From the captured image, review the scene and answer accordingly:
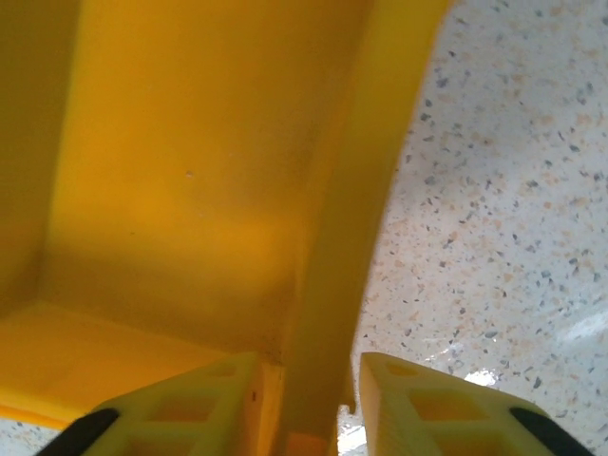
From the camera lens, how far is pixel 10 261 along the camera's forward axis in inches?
4.99

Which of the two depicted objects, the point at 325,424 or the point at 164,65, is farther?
the point at 164,65

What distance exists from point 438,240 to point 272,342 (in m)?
0.07

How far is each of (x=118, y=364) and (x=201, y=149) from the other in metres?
0.08

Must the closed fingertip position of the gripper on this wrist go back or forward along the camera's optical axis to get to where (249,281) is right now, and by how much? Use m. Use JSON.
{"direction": "forward", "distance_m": 0.046}

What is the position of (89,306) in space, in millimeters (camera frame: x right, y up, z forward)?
(-83, -29, 142)

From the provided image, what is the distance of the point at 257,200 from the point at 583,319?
125mm

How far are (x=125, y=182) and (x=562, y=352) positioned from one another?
0.565 feet

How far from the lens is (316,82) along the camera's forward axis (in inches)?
4.96

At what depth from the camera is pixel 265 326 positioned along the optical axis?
0.14 m

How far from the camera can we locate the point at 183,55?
12.8 centimetres

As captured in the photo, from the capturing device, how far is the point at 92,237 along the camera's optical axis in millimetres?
140

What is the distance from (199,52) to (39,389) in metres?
0.12

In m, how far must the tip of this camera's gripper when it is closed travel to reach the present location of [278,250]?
0.05

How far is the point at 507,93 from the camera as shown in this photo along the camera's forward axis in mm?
123

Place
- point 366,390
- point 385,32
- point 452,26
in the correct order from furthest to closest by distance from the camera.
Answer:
point 452,26 → point 366,390 → point 385,32

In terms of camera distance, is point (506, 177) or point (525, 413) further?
point (506, 177)

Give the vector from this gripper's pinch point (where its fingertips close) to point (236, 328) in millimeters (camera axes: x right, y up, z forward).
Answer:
(-28, -2, 48)

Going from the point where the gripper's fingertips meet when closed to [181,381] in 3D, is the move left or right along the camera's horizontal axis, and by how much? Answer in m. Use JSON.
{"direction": "left", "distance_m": 0.026}

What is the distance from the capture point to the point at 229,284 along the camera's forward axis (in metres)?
0.14

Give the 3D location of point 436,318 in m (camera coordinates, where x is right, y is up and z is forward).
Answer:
(0.049, -0.032, 0.137)

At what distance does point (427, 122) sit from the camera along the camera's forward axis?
0.417 feet

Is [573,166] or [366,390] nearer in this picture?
[366,390]

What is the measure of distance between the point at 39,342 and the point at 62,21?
10.7 cm

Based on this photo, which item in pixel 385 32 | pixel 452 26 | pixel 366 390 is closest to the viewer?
pixel 385 32

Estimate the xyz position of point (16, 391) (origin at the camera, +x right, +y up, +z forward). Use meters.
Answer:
(-0.082, -0.045, 0.104)

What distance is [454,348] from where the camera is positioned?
0.454ft
